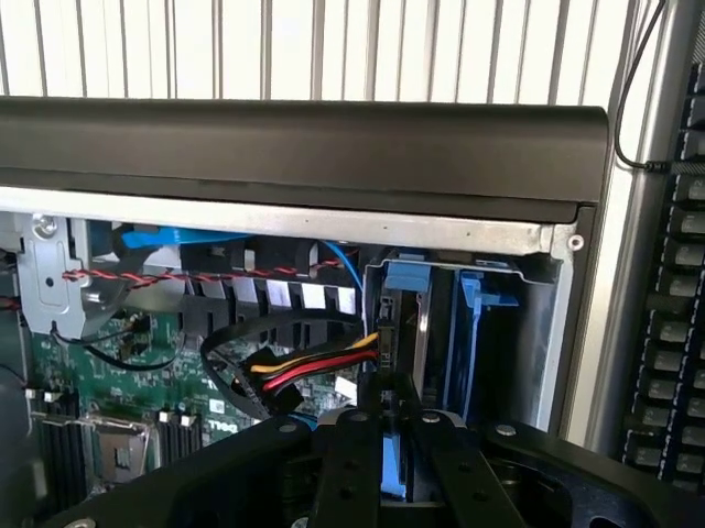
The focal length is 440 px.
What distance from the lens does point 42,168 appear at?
0.177m

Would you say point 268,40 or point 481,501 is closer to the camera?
point 481,501

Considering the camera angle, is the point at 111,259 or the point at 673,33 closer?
the point at 111,259

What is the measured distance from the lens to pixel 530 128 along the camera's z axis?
13.7cm

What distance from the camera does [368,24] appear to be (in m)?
0.306

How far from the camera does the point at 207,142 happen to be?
159 mm

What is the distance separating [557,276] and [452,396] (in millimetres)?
89

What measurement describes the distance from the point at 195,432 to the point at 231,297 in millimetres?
181

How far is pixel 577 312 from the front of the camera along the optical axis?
14.4 cm

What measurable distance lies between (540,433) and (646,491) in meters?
0.024

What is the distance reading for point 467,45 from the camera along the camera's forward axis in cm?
29.5

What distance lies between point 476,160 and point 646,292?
21.6 centimetres

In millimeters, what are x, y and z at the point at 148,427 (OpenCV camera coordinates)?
(-182, 142, 384)

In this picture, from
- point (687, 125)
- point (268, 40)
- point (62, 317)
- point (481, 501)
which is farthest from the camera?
point (268, 40)

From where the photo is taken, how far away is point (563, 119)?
0.136 meters

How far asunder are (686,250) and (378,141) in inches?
8.55

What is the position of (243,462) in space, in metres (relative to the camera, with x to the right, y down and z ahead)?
(-0.021, 0.038, 0.085)

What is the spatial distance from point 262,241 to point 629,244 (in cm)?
24.3

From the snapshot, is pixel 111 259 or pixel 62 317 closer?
pixel 111 259

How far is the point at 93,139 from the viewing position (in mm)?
169

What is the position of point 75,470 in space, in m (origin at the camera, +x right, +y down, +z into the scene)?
(-0.266, 0.194, 0.412)

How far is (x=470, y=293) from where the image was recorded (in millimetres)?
180

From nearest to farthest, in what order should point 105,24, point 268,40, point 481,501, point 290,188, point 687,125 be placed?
point 481,501
point 290,188
point 687,125
point 268,40
point 105,24
